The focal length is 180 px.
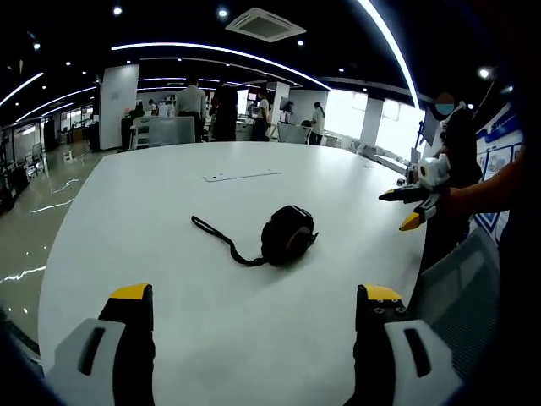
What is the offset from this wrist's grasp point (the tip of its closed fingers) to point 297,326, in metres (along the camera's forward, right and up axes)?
(0.071, 0.041, -0.094)

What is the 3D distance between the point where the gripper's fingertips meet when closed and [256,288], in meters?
0.133

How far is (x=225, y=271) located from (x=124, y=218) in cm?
26.4

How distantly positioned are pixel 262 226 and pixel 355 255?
201 millimetres

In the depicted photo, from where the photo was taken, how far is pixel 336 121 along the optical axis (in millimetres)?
5721

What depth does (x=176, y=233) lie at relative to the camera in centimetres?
30.7

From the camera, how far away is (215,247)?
0.295 metres

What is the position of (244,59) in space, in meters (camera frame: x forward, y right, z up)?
(4.168, -0.582, 4.623)

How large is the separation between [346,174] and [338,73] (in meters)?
5.779

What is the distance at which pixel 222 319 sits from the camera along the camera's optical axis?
186mm

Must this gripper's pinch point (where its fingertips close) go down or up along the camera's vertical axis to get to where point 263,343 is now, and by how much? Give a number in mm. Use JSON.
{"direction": "down", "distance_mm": 101}

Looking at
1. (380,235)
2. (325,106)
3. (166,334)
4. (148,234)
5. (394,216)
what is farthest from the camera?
(325,106)

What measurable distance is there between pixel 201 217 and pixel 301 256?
8.49 inches

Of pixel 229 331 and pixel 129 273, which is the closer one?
pixel 229 331

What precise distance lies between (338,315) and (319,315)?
0.099 ft

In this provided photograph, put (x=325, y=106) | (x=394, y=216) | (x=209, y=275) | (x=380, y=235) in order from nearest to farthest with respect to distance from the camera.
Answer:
(x=209, y=275), (x=380, y=235), (x=394, y=216), (x=325, y=106)

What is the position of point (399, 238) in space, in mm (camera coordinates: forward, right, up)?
(389, 382, -87)

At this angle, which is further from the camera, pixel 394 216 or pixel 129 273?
pixel 394 216

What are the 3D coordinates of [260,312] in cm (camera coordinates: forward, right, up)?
(20.2, -0.3, -13.6)

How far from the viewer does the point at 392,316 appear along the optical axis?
60 millimetres

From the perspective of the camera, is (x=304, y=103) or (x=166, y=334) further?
(x=304, y=103)

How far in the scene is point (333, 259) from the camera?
30.4 cm

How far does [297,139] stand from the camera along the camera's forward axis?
254.9 cm

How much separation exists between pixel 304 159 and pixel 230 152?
42.9 cm

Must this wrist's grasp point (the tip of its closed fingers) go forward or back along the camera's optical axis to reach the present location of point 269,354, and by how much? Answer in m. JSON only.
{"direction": "forward", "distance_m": 0.035}

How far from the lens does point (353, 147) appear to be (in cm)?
518.9

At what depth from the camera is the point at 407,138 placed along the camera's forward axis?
3.853 m
